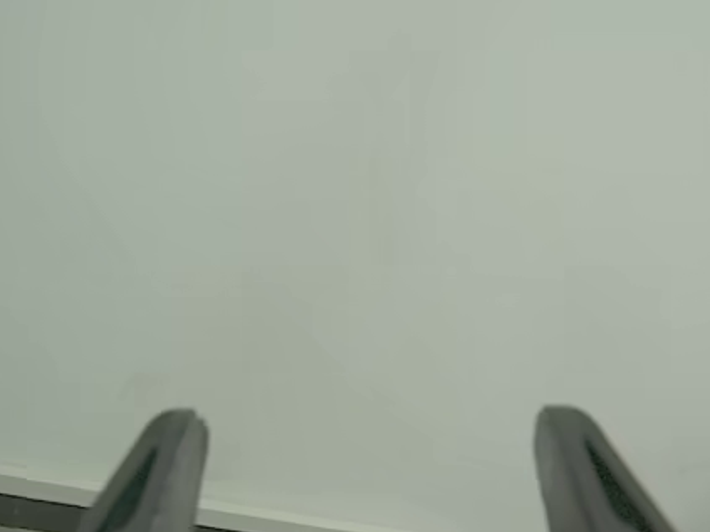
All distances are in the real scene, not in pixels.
### What's the spatial distance between the point at x=49, y=497 and the point at x=536, y=188? Use a full sentence.
A string stretched from the point at x=49, y=497 to the point at x=536, y=188 would measure 21.1 inches.

### From the camera, how far is the point at x=536, y=188? Use a full sentence.
The z-distance from the camera to the point at x=536, y=188 is 27.5 inches.

### How far is the point at x=175, y=487 from me, looking through this camera? Use a full sentence.
Relative to the camera, the point at x=175, y=487 sits at a depth of 3.6 inches.

### Please tell me the depth of the point at x=603, y=138 as seen from the camera. Use a full sentence.
The camera sees the point at x=603, y=138 at a depth of 27.0 inches.

### quick check: the point at x=346, y=522 or the point at x=61, y=76 closer to cam? Use a full sentence.
Between the point at x=346, y=522 and the point at x=61, y=76, the one that comes first in depth is the point at x=61, y=76.

### i need the depth for the point at x=49, y=497
Use a full sentence.
Looking through the camera, the point at x=49, y=497 is about 30.1 inches away.

### From the camera, how far is the point at x=172, y=130? Use a full sentence.
The point at x=172, y=130 appears at a camera distance of 26.3 inches.

